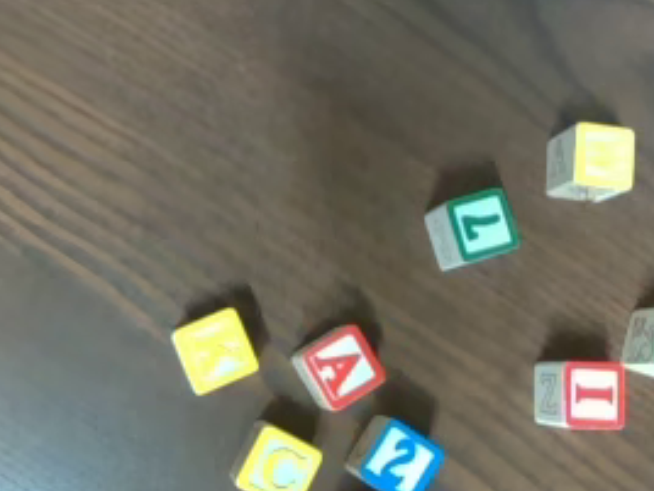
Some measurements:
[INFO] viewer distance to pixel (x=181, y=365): 14 inches.
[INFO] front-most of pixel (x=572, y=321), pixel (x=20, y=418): Pixel (x=20, y=418).
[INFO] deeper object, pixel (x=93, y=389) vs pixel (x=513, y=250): Pixel (x=513, y=250).
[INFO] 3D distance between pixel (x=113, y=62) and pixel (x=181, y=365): 6 inches.
